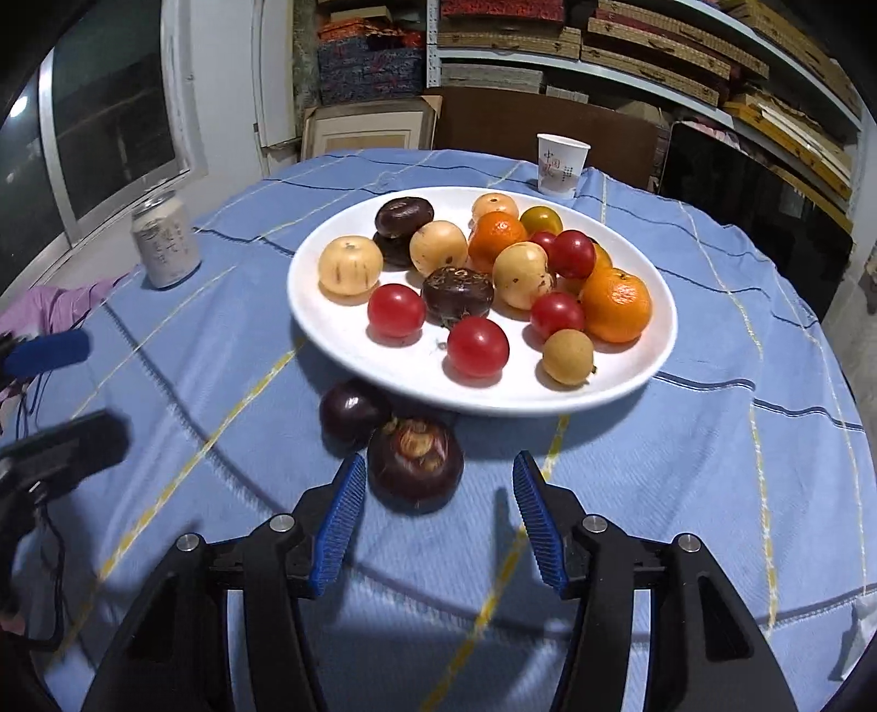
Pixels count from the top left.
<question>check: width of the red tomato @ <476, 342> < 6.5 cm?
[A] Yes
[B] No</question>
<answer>[A] Yes</answer>
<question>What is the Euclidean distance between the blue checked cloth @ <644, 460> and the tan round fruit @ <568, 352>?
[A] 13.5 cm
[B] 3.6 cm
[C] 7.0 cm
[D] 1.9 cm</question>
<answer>[C] 7.0 cm</answer>
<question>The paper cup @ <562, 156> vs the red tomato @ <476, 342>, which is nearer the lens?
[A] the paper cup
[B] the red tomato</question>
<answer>[B] the red tomato</answer>
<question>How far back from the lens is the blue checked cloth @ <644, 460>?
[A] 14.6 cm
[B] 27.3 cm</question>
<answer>[A] 14.6 cm</answer>
